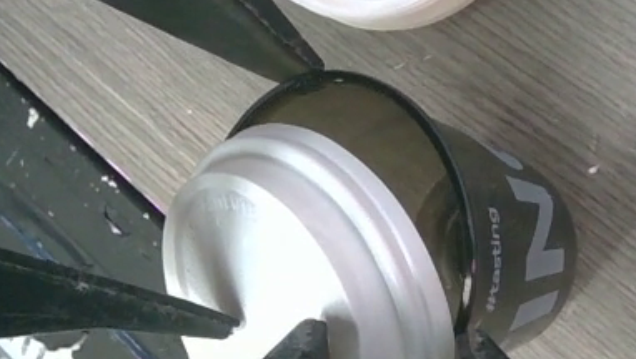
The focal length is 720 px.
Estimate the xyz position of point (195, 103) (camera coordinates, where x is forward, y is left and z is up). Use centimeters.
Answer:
(31.5, 5.0, 3.1)

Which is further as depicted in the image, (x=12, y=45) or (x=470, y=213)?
(x=12, y=45)

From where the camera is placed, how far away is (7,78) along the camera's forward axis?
377 mm

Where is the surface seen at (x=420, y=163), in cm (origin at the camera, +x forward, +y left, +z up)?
(15.6, -2.3, 0.3)

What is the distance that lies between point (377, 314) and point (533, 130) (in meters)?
0.122

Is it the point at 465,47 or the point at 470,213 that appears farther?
the point at 465,47

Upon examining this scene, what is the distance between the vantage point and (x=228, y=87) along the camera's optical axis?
305 mm

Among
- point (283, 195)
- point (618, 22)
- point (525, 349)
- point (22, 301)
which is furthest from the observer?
point (525, 349)

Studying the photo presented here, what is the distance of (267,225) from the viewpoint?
156 millimetres

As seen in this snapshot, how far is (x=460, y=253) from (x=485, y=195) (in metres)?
0.019

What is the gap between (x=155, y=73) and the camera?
1.064 feet

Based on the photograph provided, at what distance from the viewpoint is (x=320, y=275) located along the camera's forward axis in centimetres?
14.7

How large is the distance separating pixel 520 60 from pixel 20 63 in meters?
0.247

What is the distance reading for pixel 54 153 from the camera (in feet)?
1.191

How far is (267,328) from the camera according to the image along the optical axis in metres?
0.165

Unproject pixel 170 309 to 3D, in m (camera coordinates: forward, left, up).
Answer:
(0.156, 0.031, -0.028)

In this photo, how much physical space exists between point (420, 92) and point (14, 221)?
232mm

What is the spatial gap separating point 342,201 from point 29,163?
10.55 inches

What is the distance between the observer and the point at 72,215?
361 mm

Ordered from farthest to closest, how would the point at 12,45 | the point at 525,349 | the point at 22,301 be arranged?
1. the point at 12,45
2. the point at 525,349
3. the point at 22,301

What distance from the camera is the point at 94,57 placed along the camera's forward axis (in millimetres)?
343

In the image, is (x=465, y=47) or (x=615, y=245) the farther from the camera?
(x=465, y=47)

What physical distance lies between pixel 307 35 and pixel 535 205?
123mm
